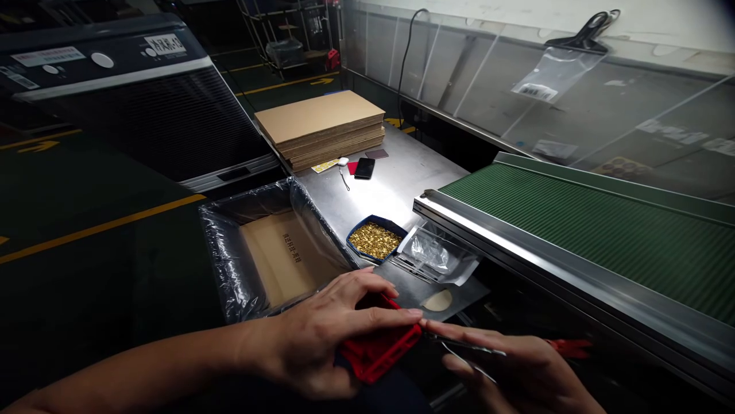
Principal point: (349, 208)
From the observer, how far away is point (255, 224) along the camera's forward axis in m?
0.836

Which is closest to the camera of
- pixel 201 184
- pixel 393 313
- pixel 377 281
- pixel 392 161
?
pixel 393 313

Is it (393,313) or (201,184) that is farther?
(201,184)

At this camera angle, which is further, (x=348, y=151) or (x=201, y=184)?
(x=201, y=184)

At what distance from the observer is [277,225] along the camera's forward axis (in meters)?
0.825

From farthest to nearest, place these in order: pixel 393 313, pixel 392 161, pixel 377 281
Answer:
pixel 392 161 → pixel 377 281 → pixel 393 313

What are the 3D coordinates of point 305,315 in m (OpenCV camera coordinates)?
(-0.041, 0.133, 0.170)

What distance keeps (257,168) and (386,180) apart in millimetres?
885

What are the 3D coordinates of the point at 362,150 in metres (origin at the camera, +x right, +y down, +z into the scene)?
(0.063, -0.388, 0.898)

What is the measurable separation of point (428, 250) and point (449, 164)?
1.793 ft

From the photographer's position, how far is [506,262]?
0.393 meters

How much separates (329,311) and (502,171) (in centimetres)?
69.3

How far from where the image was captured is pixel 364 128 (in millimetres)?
802

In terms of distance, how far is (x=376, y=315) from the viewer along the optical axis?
0.535 ft

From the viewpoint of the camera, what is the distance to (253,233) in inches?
31.94

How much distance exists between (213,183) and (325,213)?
3.023 feet

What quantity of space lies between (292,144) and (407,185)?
523mm

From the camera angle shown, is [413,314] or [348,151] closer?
[413,314]

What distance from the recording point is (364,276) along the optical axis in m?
0.195

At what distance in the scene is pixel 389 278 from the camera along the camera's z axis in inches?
22.41

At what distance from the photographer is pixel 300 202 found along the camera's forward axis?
0.671 m

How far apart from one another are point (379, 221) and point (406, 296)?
1.006ft

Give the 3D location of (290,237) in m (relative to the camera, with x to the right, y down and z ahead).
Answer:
(-0.256, 0.166, 0.786)
